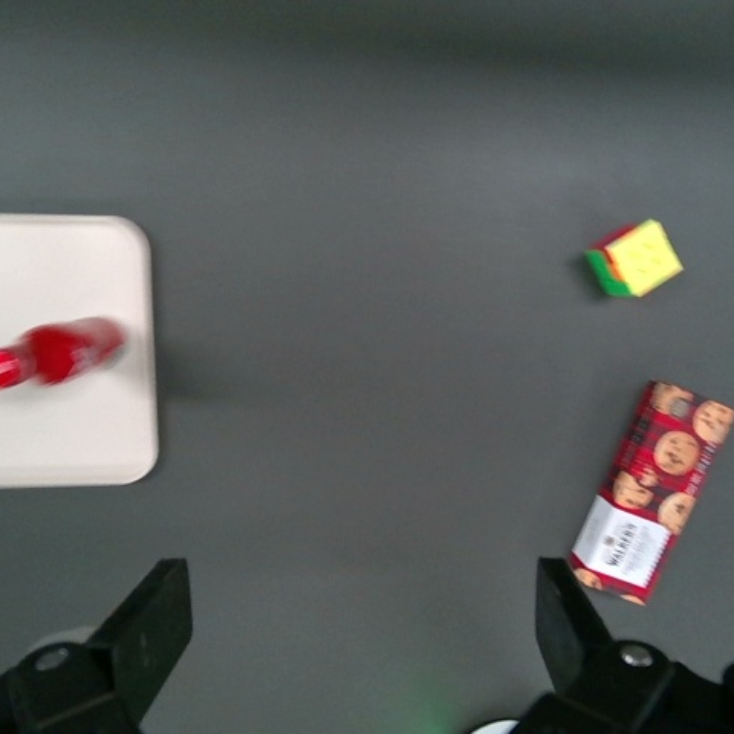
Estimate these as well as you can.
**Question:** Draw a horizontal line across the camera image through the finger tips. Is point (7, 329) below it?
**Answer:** No.

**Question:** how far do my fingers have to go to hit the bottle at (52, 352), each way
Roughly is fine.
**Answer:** The fingertips need to go 0.25 m to the left, 0.03 m up and 0.30 m forward.

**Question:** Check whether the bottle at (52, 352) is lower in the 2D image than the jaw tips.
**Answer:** No.

